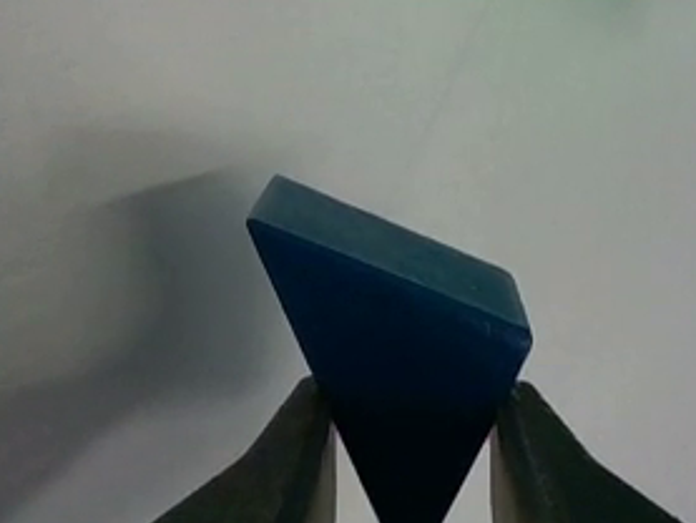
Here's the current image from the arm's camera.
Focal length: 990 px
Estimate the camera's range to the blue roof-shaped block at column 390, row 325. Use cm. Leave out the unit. 12.7
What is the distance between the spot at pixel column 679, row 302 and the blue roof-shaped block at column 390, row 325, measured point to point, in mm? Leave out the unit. 224
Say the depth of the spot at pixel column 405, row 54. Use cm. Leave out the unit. 18.2
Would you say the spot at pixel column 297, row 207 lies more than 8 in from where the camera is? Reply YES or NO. NO
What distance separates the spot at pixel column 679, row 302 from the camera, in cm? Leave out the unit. 32.4
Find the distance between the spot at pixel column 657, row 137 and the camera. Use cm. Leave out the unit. 28.0
